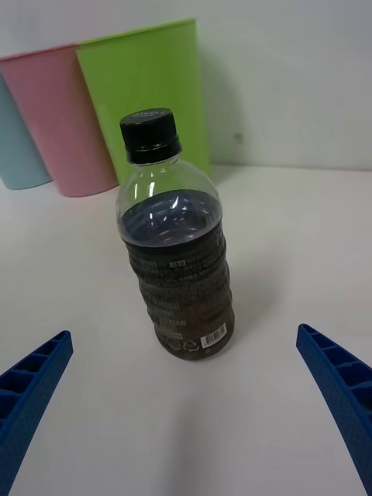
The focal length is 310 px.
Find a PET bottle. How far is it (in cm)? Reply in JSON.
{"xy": [176, 248], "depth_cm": 17.8}
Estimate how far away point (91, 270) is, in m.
0.364
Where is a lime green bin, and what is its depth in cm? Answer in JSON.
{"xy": [148, 101], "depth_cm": 36.8}
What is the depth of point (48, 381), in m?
0.112
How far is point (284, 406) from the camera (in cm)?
20.6
